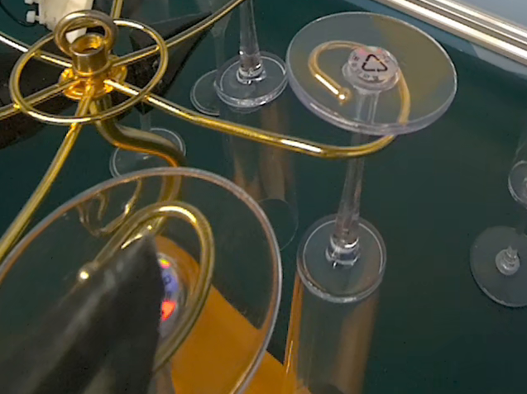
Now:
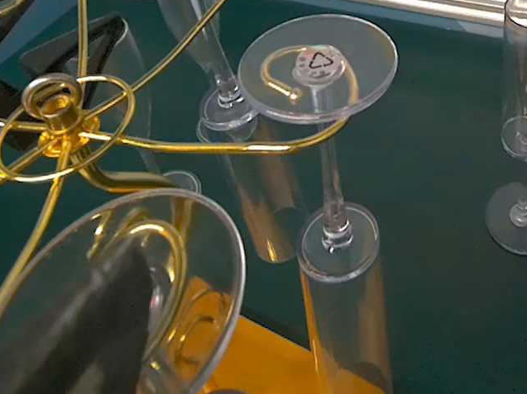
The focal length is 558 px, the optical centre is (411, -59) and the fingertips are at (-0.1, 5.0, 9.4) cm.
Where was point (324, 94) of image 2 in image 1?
[371, 102]
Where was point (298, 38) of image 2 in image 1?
[353, 33]
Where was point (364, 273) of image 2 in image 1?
[362, 299]
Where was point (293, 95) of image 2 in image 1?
[341, 95]
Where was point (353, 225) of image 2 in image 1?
[361, 245]
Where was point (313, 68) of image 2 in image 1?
[366, 70]
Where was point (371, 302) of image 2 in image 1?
[357, 328]
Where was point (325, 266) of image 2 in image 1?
[324, 280]
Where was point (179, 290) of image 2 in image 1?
[202, 292]
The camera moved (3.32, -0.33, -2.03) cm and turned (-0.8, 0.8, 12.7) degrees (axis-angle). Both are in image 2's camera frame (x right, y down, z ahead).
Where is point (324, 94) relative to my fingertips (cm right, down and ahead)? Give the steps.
Same point in image 1: (371, 102)
Lens distortion: small
With the camera's turn undone = (371, 102) rotated by (0.8, -0.8, -12.7) degrees = (399, 99)
Shift in x = 399 - 324 = 75 px
Pixels from centre = 399 - 411 = -12 px
Depth = (focal length * move right - pixels from centre * move ahead) / shift = (558 * 3.32 - (-12) * (-2.03)) / 75 = (1852.56 - 24.36) / 75 = 1828.2 / 75 = 24.4 cm
Right of the camera: about -3.8 cm
Down from the camera: about 6.3 cm
Offset = (right, down, depth) - fingertips = (-3.8, 6.3, 24.4) - (-0.1, 5.0, 9.4) = (-3.7, 1.3, 15.0) cm
Would the fingertips close on that exact spot? no
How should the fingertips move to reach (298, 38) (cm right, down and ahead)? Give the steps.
Same point in image 1: (353, 33)
Lens distortion: small
With the camera's turn undone = (353, 33) rotated by (0.8, -0.8, -12.7) degrees = (366, 37)
Shift in x = 366 - 298 = 68 px
Pixels from centre = 366 - 411 = -45 px
Depth = (focal length * move right - pixels from centre * move ahead) / shift = (558 * 3.32 - (-45) * (-2.03)) / 68 = (1852.56 - 91.35) / 68 = 1761.21 / 68 = 25.9 cm
Right of the camera: about -5.3 cm
Down from the camera: about 4.2 cm
Offset = (right, down, depth) - fingertips = (-5.3, 4.2, 25.9) - (-0.1, 5.0, 9.4) = (-5.2, -0.8, 16.5) cm
Would the fingertips close on that exact spot? no
